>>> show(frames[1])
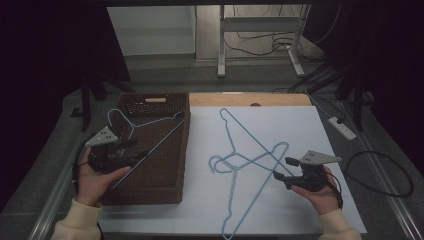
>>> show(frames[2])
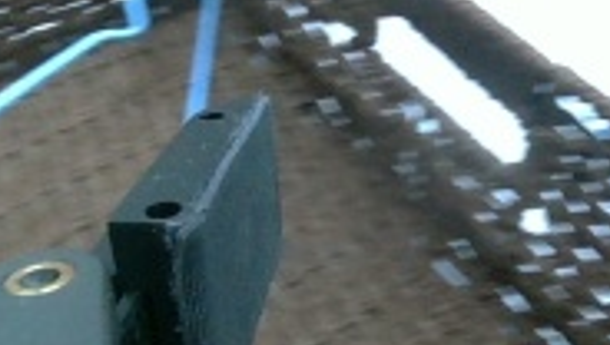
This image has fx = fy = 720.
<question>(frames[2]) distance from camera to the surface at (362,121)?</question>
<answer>12.2 inches</answer>
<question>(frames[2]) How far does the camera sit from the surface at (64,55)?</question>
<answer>14.7 inches</answer>
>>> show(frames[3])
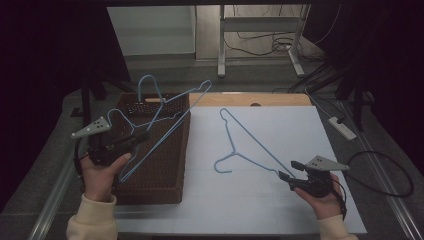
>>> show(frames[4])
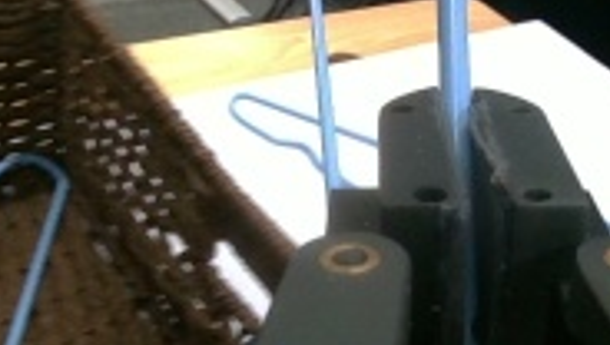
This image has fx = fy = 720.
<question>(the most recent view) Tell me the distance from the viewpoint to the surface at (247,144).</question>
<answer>19.3 inches</answer>
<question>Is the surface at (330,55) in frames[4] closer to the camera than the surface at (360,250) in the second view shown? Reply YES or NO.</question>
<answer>NO</answer>
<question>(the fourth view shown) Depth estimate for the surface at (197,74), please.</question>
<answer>22.8 inches</answer>
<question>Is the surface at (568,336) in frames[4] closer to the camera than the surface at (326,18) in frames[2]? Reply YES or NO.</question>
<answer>YES</answer>
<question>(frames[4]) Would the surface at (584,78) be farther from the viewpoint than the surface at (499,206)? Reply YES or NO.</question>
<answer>YES</answer>
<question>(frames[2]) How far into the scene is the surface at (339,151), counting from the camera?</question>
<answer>13.0 inches</answer>
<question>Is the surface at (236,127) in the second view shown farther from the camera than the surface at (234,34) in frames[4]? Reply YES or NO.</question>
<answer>NO</answer>
